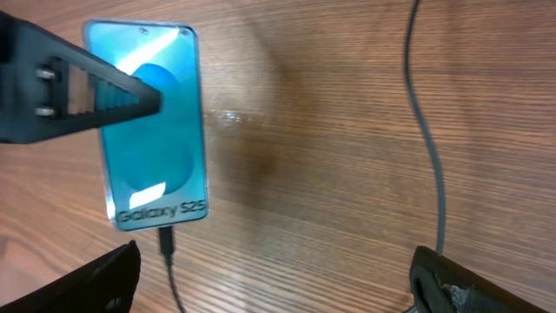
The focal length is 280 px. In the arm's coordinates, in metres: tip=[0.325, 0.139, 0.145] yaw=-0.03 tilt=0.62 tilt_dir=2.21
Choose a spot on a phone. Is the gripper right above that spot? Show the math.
Phone: pixel (157, 130)
Going straight down, the gripper lands at: (350, 205)
Offset right in the picture ≈ -0.116 m
Offset up in the picture ≈ 0.057 m
Picture right, in the arm's axes = (cos(yaw), sin(yaw)) = (cos(-0.03), sin(-0.03)) = (1.000, -0.030)
Picture up, in the arm's axes = (-sin(yaw), cos(yaw)) = (0.030, 1.000)
Move = offset right · picture right + offset up · picture up = -0.116 · (1.000, -0.030) + 0.057 · (0.030, 1.000) = (-0.114, 0.060) m
New position = tip + move = (0.325, 0.139) + (-0.114, 0.060) = (0.211, 0.199) m
Length of the move = √((-0.114)² + 0.060²) = 0.129 m
Lined up (within 0.02 m)? 0.129 ≥ 0.02, so no
